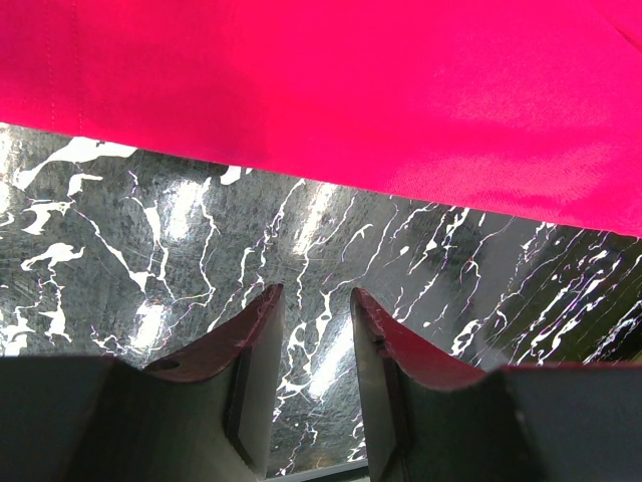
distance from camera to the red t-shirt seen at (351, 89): 16.3 centimeters
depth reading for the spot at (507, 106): 20.2 centimeters
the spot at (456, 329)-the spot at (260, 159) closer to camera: the spot at (260, 159)
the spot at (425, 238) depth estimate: 24.6 centimeters
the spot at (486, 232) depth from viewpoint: 26.8 centimeters
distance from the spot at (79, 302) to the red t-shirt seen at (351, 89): 15.4 centimeters
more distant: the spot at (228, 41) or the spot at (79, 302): the spot at (79, 302)
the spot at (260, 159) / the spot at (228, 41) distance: 4.6 centimeters
